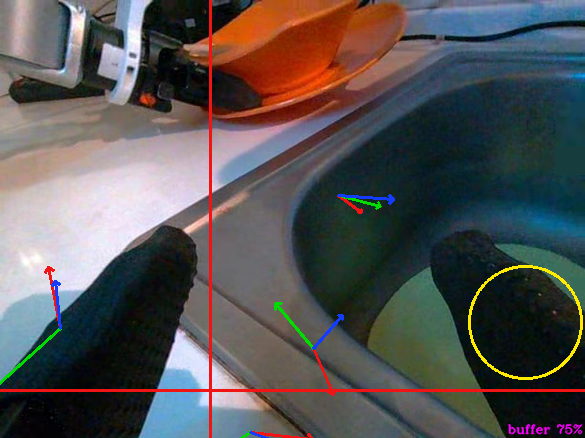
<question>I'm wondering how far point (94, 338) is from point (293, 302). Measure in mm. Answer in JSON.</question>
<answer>{"result_mm": 97}</answer>
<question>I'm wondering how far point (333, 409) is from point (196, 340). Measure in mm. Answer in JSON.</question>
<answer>{"result_mm": 60}</answer>
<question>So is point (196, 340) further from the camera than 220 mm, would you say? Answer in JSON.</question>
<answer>{"result": false}</answer>
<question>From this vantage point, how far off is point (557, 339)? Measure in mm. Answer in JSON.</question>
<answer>{"result_mm": 61}</answer>
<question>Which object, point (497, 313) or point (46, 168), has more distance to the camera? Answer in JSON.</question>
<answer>{"result": "point (46, 168)"}</answer>
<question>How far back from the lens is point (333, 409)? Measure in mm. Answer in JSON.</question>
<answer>{"result_mm": 112}</answer>
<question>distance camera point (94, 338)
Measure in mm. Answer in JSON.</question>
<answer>{"result_mm": 61}</answer>
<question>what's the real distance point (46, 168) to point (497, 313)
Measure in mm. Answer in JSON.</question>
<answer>{"result_mm": 359}</answer>
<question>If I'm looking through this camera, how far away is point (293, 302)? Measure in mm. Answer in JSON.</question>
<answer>{"result_mm": 151}</answer>
